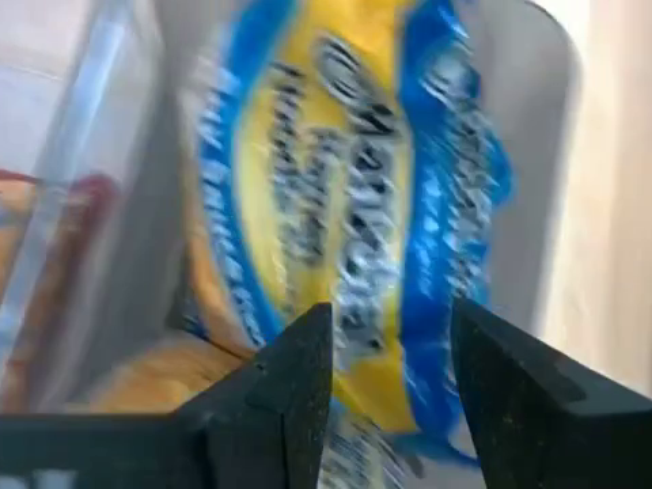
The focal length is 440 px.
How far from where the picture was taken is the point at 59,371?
19.4 centimetres

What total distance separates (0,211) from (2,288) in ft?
0.095

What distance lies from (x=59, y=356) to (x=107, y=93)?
0.120m

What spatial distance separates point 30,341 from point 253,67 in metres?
0.142

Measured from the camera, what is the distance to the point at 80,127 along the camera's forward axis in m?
0.207

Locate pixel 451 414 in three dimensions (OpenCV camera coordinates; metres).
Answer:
(0.033, 0.045, 0.114)

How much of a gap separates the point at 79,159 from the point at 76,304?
0.065m

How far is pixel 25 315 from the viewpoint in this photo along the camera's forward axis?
0.177 meters

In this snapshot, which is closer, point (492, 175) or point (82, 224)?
point (492, 175)

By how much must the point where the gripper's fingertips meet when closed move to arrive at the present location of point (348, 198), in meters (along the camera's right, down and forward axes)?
(-0.010, -0.030, 0.009)

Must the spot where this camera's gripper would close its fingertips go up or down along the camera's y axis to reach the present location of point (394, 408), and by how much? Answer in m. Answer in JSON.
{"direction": "down", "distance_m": 0.026}

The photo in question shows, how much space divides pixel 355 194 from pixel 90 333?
14.7 centimetres

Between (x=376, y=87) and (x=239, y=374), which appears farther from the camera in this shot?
(x=376, y=87)

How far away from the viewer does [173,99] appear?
0.691ft

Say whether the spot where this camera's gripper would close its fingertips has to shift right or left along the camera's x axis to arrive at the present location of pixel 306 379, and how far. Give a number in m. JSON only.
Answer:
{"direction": "left", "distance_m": 0.019}

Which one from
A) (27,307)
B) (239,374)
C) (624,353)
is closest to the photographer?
(239,374)

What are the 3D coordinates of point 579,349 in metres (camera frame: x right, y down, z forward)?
(0.123, 0.051, 0.207)

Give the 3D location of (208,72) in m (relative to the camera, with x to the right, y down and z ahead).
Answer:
(-0.033, -0.048, 0.125)

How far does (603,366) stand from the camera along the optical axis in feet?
0.676

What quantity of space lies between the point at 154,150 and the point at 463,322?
17.0cm

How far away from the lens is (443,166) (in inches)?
4.54

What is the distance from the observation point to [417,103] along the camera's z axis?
0.382ft

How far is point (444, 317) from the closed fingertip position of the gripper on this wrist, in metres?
0.015

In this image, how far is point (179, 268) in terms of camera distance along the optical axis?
0.206m

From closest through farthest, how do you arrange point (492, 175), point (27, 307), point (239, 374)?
point (239, 374)
point (492, 175)
point (27, 307)

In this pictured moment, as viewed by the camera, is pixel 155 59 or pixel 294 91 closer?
pixel 294 91

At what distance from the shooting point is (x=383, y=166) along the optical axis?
117 mm
